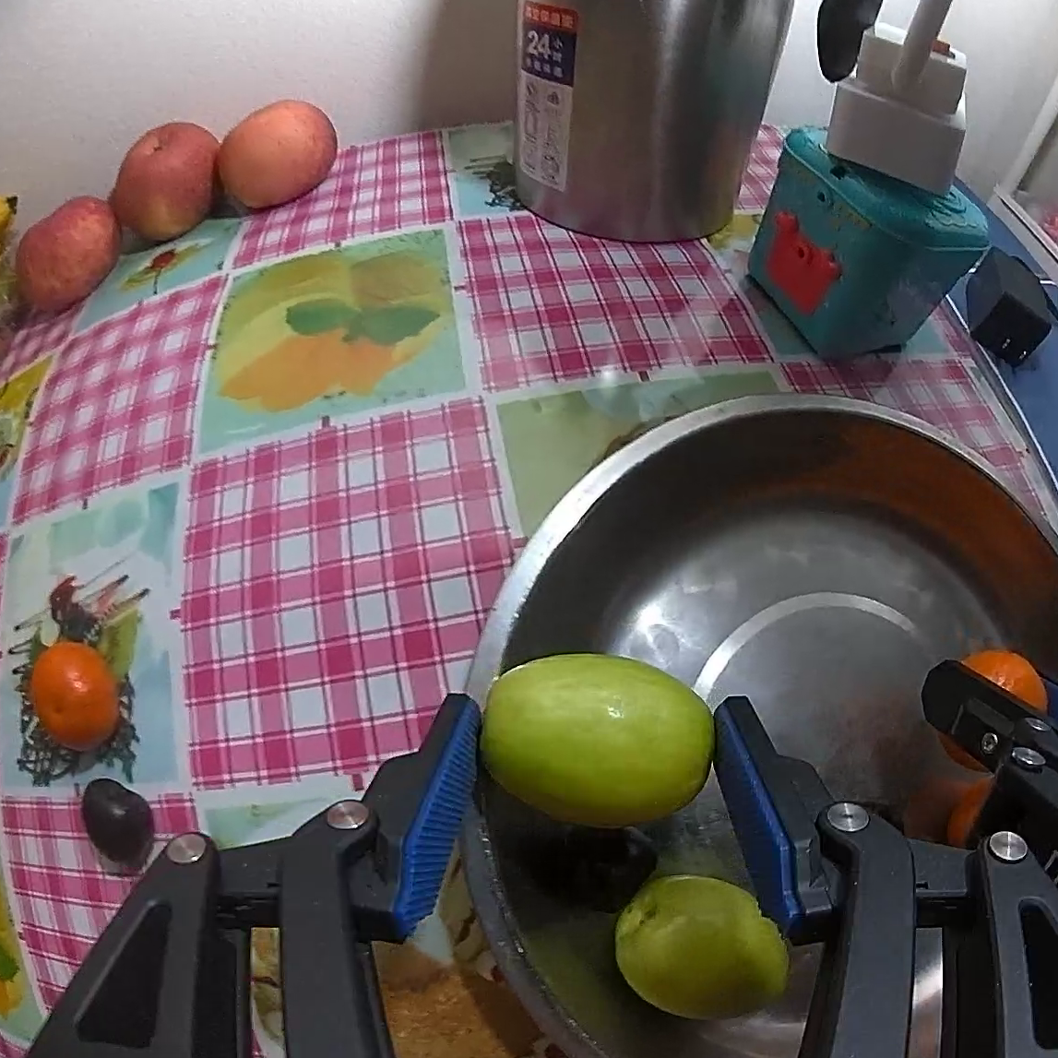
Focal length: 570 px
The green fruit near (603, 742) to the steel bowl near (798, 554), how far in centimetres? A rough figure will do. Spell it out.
twelve centimetres
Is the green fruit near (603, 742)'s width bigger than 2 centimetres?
yes
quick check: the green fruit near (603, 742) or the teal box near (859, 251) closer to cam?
the green fruit
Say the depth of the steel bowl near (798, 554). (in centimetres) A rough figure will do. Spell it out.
nineteen centimetres
